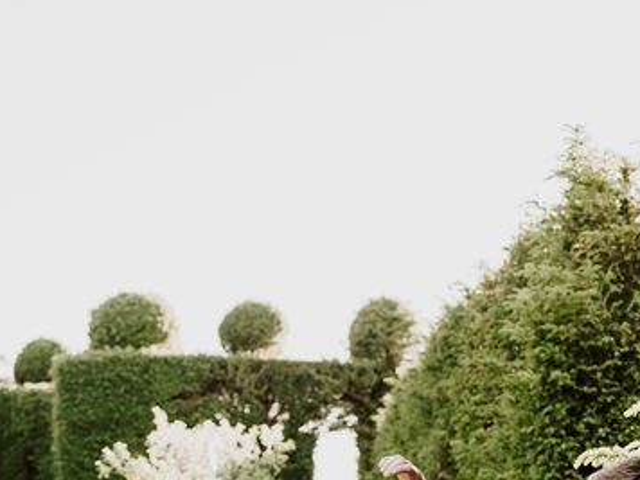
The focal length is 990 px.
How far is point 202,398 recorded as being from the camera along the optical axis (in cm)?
1730

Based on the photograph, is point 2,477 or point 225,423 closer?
point 225,423

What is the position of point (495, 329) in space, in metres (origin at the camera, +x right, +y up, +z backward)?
(1.44, -0.73, -8.22)

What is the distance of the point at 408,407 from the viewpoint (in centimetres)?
1166

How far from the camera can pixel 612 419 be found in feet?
20.4

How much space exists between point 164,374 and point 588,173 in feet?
38.2

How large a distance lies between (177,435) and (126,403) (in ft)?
9.66

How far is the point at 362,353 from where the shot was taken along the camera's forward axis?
1817cm

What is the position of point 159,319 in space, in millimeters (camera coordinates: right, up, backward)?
(-3077, -1501, -19052)

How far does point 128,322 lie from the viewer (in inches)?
740

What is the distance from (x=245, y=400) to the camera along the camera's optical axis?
17.4 metres

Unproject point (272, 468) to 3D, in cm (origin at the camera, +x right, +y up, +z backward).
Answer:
(-78, -372, -1649)

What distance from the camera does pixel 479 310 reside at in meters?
8.75

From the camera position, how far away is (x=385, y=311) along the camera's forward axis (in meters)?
18.1

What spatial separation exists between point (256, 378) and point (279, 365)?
1.54ft

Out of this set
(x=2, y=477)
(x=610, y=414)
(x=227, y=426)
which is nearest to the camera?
(x=610, y=414)

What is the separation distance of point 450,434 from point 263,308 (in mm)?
9537

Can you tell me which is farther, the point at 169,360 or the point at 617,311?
the point at 169,360

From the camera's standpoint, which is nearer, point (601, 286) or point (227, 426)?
point (601, 286)

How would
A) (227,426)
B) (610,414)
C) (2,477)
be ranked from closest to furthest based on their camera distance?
(610,414) → (227,426) → (2,477)

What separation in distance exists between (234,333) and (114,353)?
2.49m

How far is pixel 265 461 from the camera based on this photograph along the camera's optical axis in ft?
49.7

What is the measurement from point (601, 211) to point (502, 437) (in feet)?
5.68
